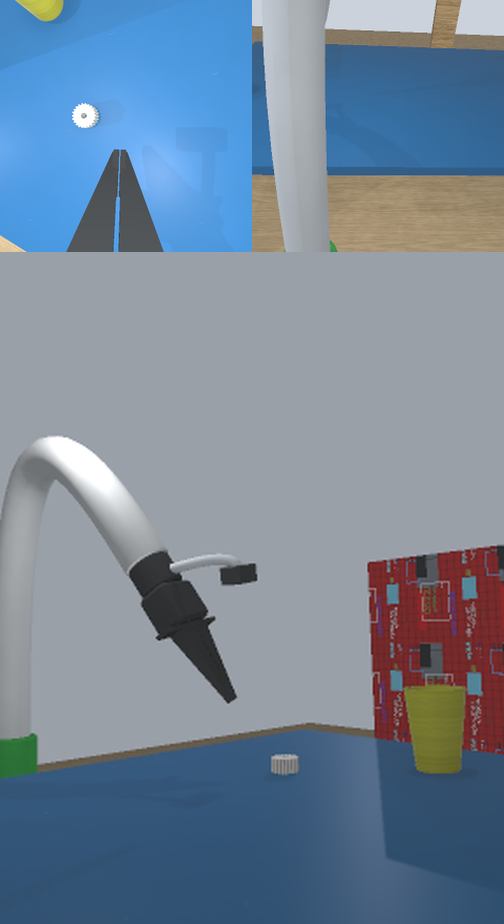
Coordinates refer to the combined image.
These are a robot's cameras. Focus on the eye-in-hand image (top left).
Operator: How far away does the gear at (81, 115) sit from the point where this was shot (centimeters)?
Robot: I'd estimate 24.0 cm.
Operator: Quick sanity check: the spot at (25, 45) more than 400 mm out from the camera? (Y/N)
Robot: N
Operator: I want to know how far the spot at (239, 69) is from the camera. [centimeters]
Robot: Around 23.2 cm.
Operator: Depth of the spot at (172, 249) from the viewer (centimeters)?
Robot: It's about 24.1 cm away.
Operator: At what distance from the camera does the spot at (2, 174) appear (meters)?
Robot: Somewhere near 0.272 m.
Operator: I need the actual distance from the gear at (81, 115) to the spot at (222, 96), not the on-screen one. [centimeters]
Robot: approx 21.0 cm
